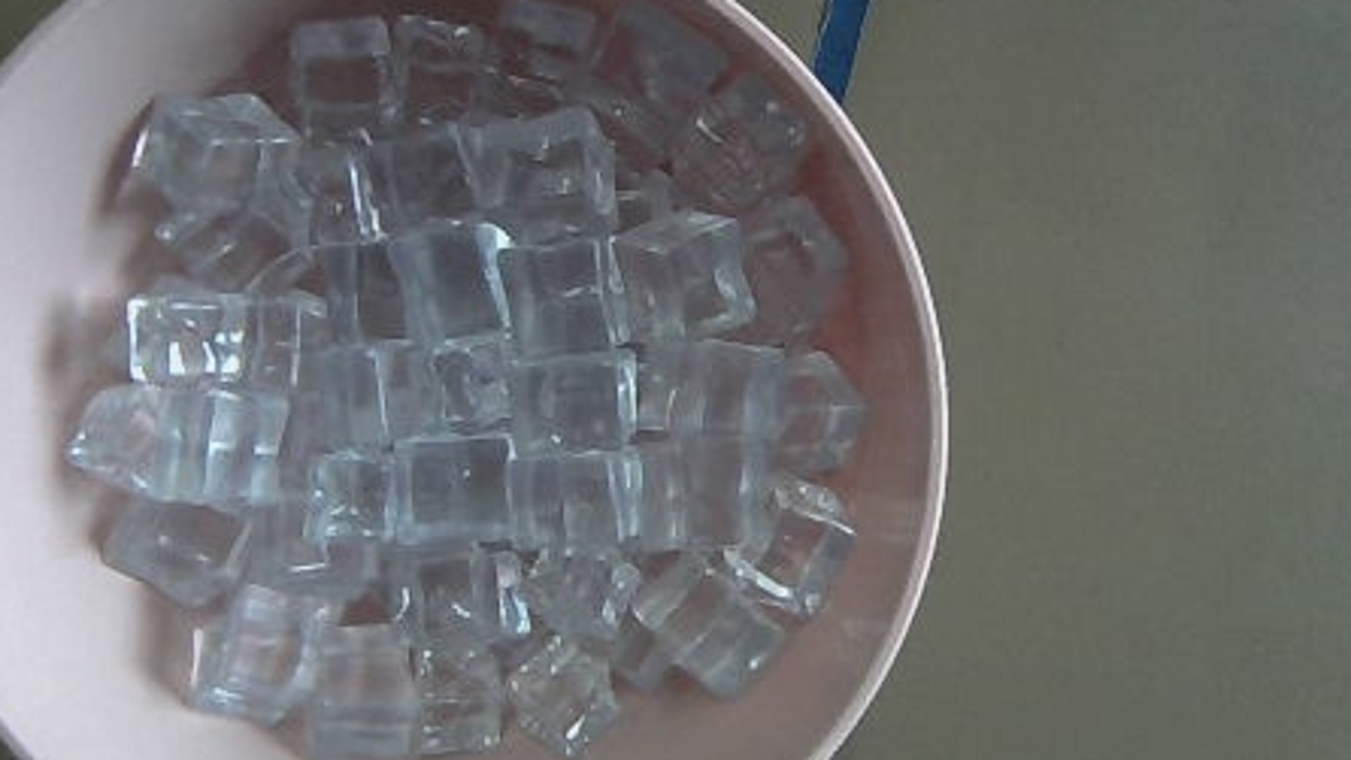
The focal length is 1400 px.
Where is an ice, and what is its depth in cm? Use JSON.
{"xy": [180, 546], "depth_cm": 30.8}
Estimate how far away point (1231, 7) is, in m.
0.352
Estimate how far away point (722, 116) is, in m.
0.289
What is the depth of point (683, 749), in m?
0.313
